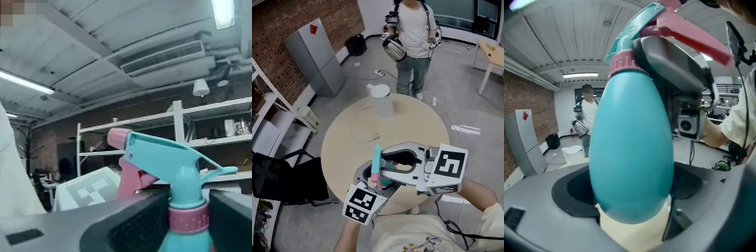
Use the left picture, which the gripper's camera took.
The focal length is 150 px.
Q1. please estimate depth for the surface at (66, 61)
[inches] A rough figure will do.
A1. About 104 in

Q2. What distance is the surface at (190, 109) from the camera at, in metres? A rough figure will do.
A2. About 1.71 m

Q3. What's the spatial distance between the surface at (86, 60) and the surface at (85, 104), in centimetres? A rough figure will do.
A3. About 173 cm

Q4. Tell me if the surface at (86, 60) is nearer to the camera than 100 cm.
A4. No

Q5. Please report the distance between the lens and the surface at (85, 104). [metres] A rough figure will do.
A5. About 4.21 m

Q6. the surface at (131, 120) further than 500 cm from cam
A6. No

